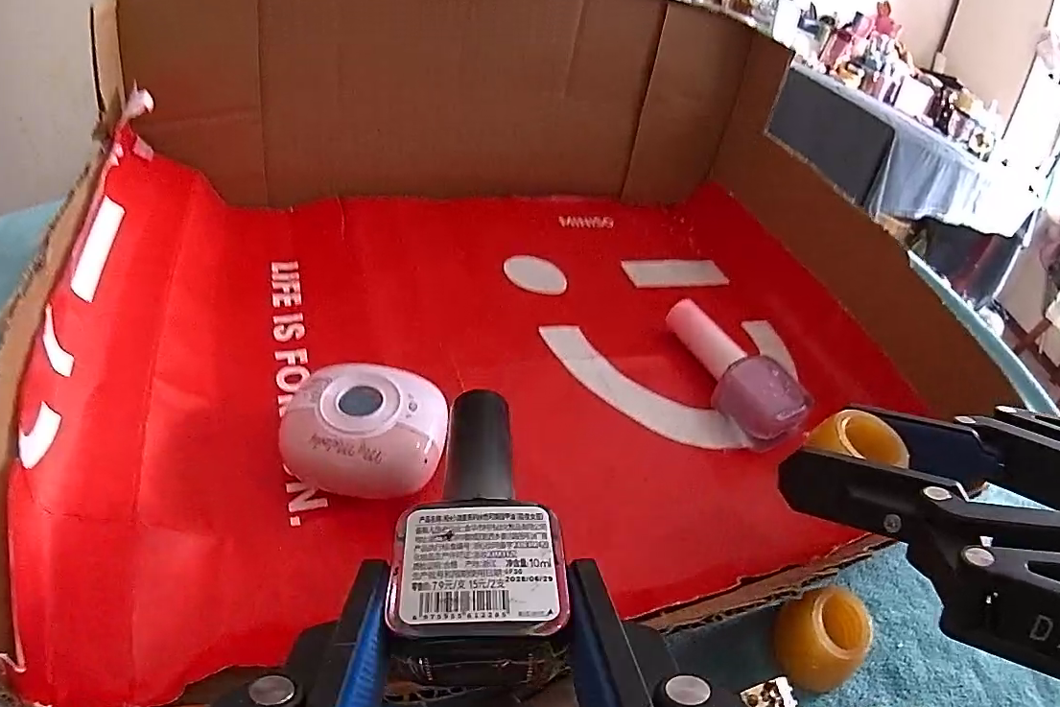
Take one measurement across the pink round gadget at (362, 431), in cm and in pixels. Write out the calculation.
Actual size ~ 4.3 cm
Opposite edges: (350, 495), (376, 365)
Size in the image = sqrt((376 - 350)**2 + (495 - 365)**2) = 133 px
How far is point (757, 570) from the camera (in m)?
0.186
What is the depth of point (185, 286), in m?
0.220
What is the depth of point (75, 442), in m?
0.155
